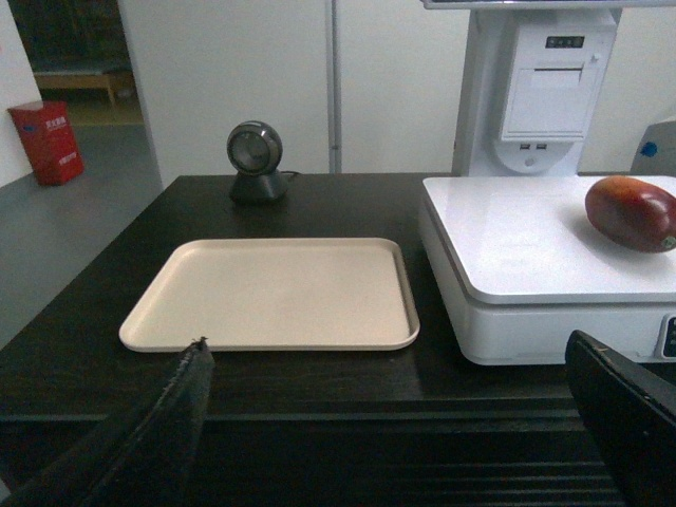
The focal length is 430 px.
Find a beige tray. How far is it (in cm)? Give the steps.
Location: (249, 295)
Edge pixels: (142, 295), (409, 293)
Size in the image = sqrt((409 - 142)**2 + (295 - 293)**2) = 267 px
Real size ~ 30.2 cm
Distance = focal length * real size / size in the image = 430 * 30.2 / 267 = 48.6 cm
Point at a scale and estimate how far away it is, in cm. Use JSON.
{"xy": [529, 305], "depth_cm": 35.1}
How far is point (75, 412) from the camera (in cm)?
35.7
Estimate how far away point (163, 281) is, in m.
0.513
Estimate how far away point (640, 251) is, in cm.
38.1
